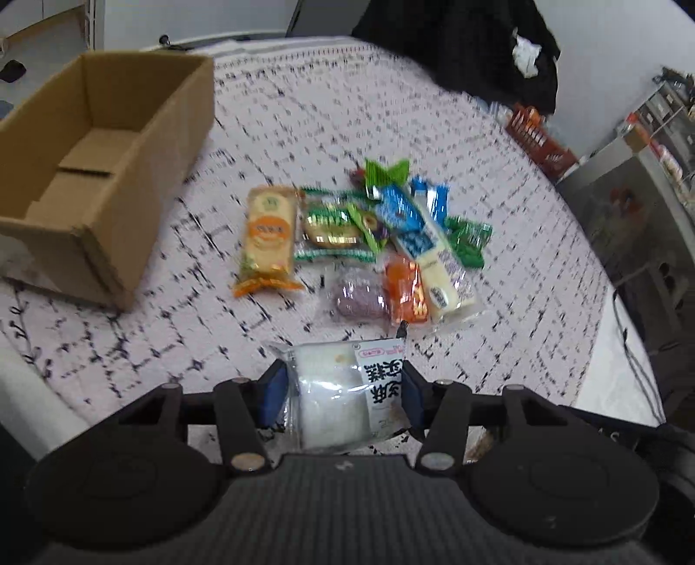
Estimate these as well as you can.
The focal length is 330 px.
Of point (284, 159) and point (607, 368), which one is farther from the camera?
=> point (607, 368)
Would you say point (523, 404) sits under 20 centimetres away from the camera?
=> yes
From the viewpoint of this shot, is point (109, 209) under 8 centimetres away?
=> no
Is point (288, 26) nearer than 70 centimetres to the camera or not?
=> no
